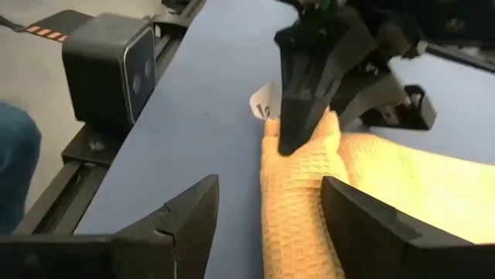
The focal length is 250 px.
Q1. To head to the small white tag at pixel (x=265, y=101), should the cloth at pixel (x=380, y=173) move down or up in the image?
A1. Up.

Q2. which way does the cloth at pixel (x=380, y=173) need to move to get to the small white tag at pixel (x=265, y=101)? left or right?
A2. Left.

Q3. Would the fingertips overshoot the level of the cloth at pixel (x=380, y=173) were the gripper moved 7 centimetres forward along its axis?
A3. Yes.

